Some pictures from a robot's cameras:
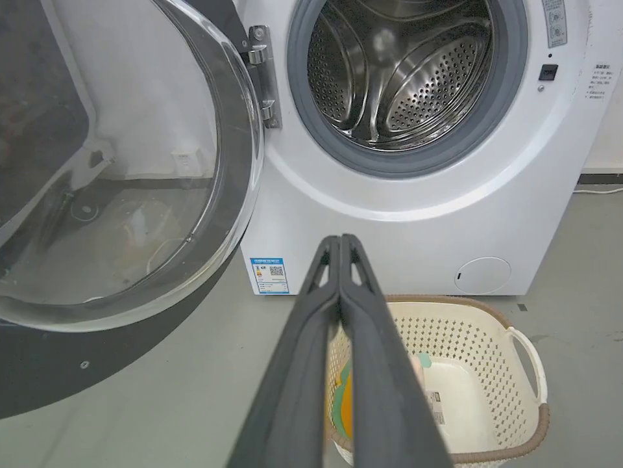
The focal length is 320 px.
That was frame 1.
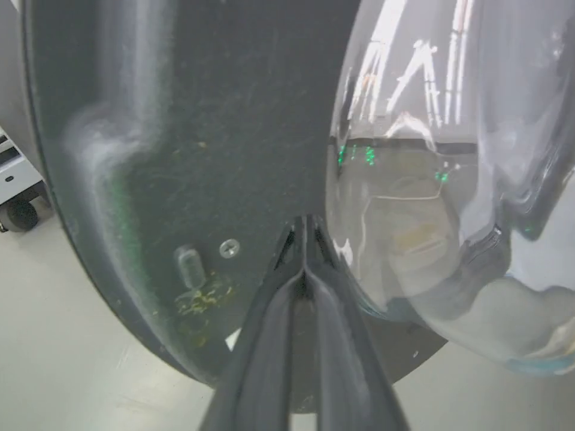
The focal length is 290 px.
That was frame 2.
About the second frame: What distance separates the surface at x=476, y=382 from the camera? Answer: 47.3 cm
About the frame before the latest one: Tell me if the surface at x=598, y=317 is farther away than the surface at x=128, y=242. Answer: Yes
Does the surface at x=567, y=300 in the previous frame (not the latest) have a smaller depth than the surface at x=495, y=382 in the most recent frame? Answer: No
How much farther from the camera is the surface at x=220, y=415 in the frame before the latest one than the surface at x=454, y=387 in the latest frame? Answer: 8.9 cm
